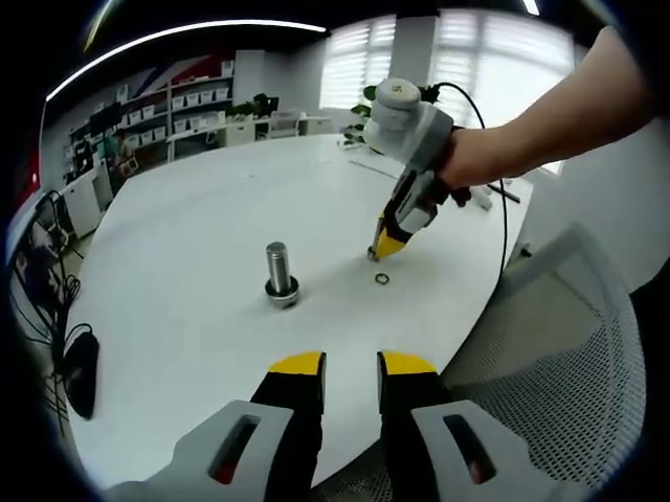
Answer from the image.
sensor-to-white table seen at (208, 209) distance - 0.374m.
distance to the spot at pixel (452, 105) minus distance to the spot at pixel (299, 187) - 1.352m.
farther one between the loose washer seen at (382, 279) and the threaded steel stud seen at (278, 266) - The loose washer.
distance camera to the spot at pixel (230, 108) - 2.443m.
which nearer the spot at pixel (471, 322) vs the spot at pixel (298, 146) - The spot at pixel (471, 322).
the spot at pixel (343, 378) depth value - 0.169m.
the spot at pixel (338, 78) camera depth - 2.945m.
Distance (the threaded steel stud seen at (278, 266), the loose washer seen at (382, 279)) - 0.131m.
